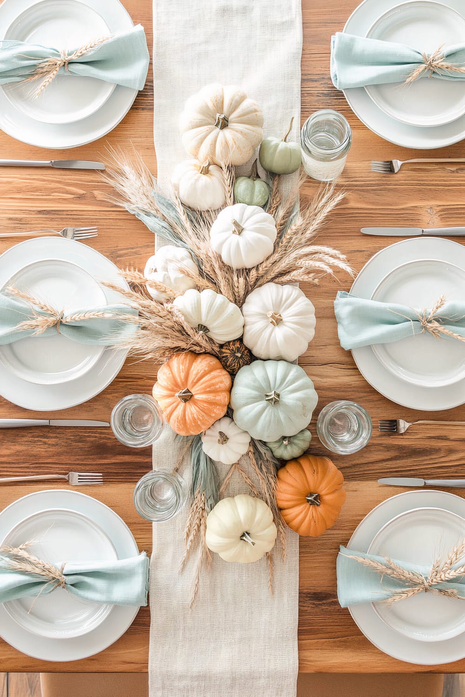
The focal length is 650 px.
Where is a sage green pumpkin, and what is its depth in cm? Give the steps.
Position in the image: (280, 154)
Opposite edges: (258, 155), (300, 154)
Apparent size = sqrt((300 - 258)^2 + (155 - 154)^2) = 42 px
Physical size: about 6.6 cm
Depth = focal length * physical size / apparent size = 650 * 6.6 / 42 = 102.1 cm
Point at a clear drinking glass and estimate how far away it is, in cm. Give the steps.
Position in the image: (325, 144)
Opposite edges: (321, 180), (329, 108)
Apparent size = sqrt((329 - 321)^2 + (180 - 108)^2) = 72 px
Physical size: about 11.4 cm
Depth = focal length * physical size / apparent size = 650 * 11.4 / 72 = 102.9 cm
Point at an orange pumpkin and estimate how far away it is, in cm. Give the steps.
Position in the image: (310, 494)
Opposite edges: (308, 455), (311, 536)
Apparent size = sqrt((311 - 308)^2 + (536 - 455)^2) = 81 px
Physical size: about 12.3 cm
Depth = focal length * physical size / apparent size = 650 * 12.3 / 81 = 98.7 cm
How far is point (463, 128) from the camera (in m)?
1.060
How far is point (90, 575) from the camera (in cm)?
100.0
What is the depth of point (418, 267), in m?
1.034
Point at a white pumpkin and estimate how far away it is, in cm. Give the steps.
Position in the image: (221, 125)
Opposite edges: (182, 113), (261, 138)
Apparent size = sqrt((261 - 182)^2 + (138 - 113)^2) = 83 px
Physical size: about 12.8 cm
Depth = focal length * physical size / apparent size = 650 * 12.8 / 83 = 100.2 cm
